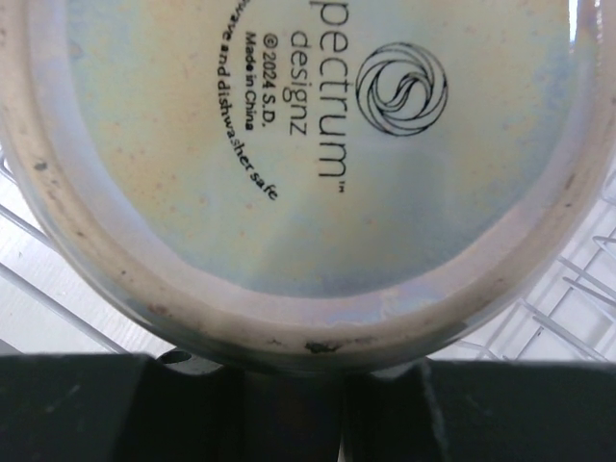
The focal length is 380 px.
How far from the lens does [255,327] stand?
6.0 centimetres

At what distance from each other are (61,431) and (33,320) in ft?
0.776

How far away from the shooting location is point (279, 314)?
0.198 ft

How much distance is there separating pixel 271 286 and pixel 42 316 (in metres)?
0.220

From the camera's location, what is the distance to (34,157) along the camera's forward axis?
56 mm

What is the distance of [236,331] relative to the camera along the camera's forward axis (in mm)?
60

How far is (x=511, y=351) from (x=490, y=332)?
0.82 inches

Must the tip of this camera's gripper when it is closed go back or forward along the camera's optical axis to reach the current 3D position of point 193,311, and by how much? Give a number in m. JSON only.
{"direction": "back", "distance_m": 0.090}

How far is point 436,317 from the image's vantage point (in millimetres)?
61

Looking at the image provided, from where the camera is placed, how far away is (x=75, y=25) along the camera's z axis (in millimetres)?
56

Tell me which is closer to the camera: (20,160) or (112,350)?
(20,160)

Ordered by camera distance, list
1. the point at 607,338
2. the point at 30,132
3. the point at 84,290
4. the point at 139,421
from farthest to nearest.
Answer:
the point at 607,338, the point at 84,290, the point at 30,132, the point at 139,421

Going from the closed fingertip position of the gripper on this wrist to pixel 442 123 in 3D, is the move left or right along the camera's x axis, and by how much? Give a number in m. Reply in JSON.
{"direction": "right", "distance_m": 0.025}

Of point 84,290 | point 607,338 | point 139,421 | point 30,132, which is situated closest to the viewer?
point 139,421

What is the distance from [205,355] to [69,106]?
0.045m

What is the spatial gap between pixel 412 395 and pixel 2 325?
0.867ft

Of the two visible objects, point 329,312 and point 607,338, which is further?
point 607,338

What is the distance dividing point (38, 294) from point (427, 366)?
0.249 meters

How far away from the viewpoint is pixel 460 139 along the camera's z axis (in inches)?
2.40

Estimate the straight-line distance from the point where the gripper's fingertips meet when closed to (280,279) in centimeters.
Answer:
8.8

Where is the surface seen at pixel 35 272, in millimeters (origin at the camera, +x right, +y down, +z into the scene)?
(-158, 22, 216)

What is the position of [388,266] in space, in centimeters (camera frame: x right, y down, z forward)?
(1.3, 0.5, 6.3)

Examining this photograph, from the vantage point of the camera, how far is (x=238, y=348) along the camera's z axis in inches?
2.45

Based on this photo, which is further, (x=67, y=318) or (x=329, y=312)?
(x=67, y=318)

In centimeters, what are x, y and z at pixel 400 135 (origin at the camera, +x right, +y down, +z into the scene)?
(1.5, -1.6, 6.0)

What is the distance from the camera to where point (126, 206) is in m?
0.058

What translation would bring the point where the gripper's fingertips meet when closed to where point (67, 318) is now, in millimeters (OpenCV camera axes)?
(-137, 29, 70)
